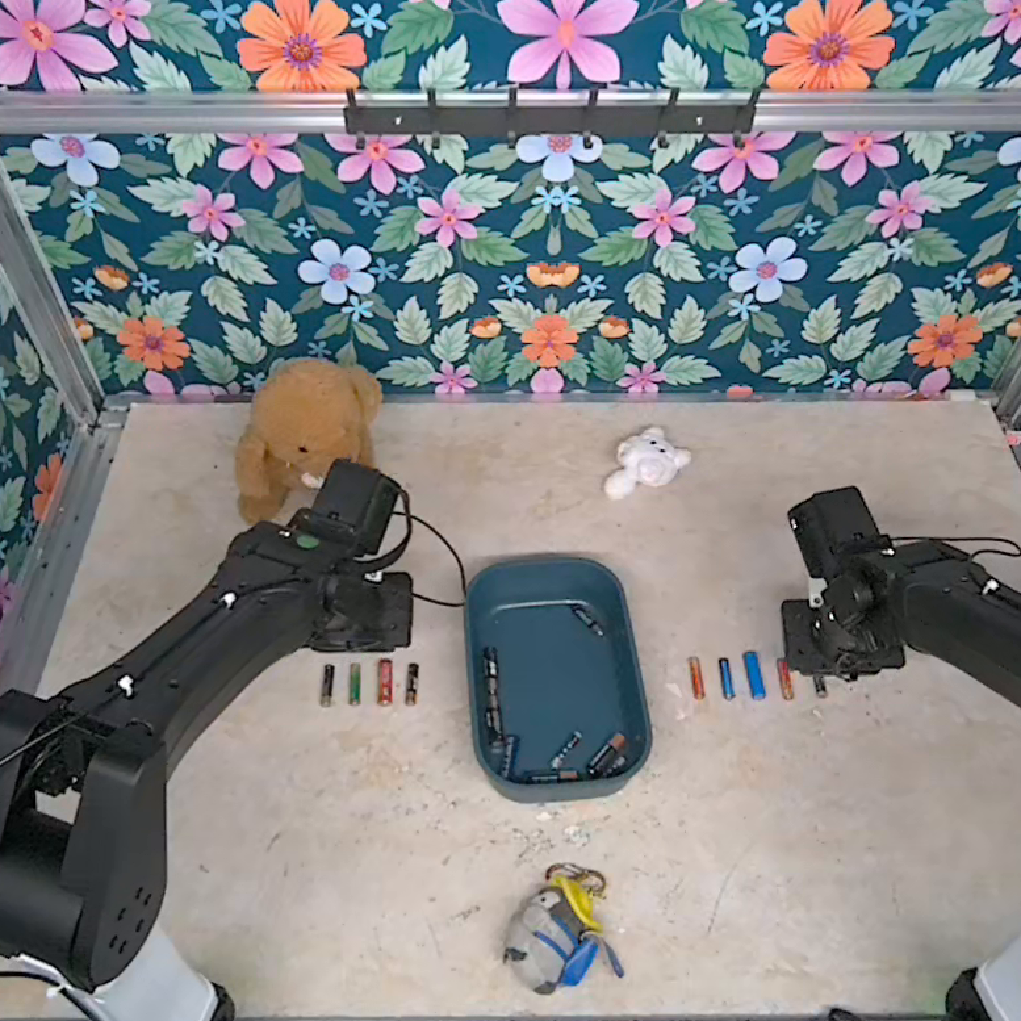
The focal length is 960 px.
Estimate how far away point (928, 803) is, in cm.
90.4
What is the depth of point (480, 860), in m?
0.873
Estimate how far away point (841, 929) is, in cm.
83.6
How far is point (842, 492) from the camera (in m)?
0.789
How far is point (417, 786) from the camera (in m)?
0.916
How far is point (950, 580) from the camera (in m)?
0.659
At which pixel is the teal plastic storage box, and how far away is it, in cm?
(559, 681), 97.5 cm
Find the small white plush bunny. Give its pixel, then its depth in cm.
(645, 457), 111.9 cm
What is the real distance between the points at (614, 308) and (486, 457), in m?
0.238
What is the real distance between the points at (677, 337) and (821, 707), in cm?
48.1
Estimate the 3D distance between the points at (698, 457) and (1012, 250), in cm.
42.2
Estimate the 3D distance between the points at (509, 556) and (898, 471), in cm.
49.2
